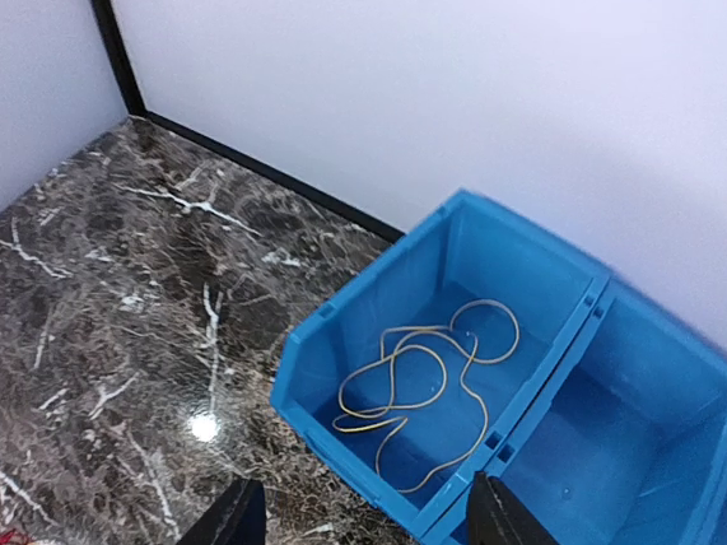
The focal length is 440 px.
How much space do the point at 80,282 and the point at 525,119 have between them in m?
0.523

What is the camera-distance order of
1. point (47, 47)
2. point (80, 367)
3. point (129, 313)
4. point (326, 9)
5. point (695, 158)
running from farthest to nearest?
point (47, 47), point (129, 313), point (80, 367), point (326, 9), point (695, 158)

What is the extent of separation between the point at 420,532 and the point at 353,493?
8.9 centimetres

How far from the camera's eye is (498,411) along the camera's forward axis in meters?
0.358

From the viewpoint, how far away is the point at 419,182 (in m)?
0.450

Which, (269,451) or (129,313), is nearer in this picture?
(269,451)

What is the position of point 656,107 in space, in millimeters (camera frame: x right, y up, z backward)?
(205, 116, -244)

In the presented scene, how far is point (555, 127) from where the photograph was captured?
0.310 metres

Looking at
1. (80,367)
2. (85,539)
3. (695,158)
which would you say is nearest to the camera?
(695,158)

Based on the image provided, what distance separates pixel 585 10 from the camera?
0.234m

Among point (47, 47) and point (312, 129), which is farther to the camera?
point (47, 47)

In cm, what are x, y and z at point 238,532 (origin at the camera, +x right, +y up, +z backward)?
(-2.5, -5.2, -7.5)

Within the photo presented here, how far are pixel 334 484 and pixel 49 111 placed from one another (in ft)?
2.520

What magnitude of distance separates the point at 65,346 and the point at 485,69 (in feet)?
1.666

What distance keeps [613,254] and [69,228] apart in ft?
2.203

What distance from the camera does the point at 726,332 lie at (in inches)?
11.82

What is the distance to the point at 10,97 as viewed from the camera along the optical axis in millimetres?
534

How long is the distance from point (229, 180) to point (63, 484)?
0.429 metres

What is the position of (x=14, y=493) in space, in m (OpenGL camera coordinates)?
(-0.350, -0.219, -0.301)

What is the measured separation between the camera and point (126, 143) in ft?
2.152

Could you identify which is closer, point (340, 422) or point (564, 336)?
point (564, 336)

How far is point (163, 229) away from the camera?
1.696ft

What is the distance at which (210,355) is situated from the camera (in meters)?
0.406
